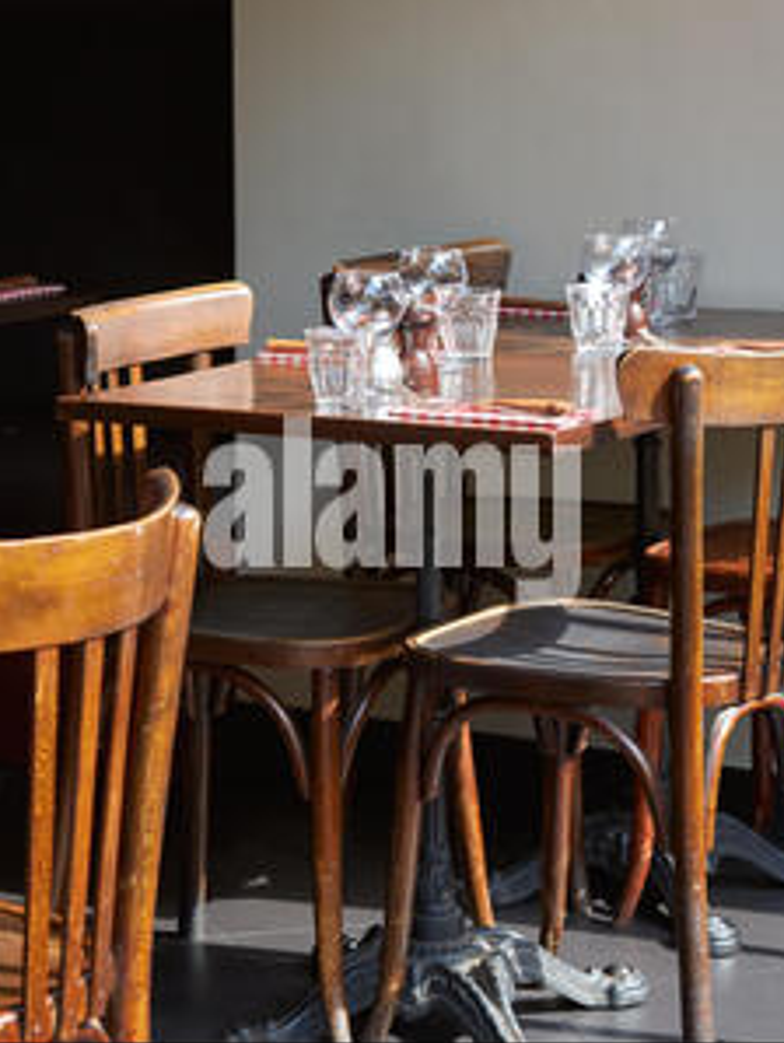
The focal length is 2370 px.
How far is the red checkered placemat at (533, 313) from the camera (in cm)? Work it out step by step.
Endpoints: (499, 310), (566, 315)
Actual span ≈ 11.0 cm
Span in pixels = sqrt((566 - 499)^2 + (315 - 310)^2) = 67 px
Depth = focal length * actual span / span in pixels = 2370 * 11.0 / 67 = 389.1 cm
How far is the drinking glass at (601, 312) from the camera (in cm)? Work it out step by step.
Endpoints: (597, 281), (597, 349)
Actual span ≈ 9.7 cm
Span in pixels = 349 - 281 = 68 px
Depth = focal length * actual span / span in pixels = 2370 * 9.7 / 68 = 338.1 cm
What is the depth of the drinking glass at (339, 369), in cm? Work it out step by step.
Endpoints: (335, 328), (335, 412)
Actual span ≈ 10.6 cm
Span in pixels = 412 - 328 = 84 px
Depth = focal length * actual span / span in pixels = 2370 * 10.6 / 84 = 299.1 cm
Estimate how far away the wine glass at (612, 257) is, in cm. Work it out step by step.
Endpoints: (582, 259), (649, 259)
Actual span ≈ 10.5 cm
Span in pixels = 649 - 582 = 67 px
Depth = focal length * actual span / span in pixels = 2370 * 10.5 / 67 = 371.4 cm
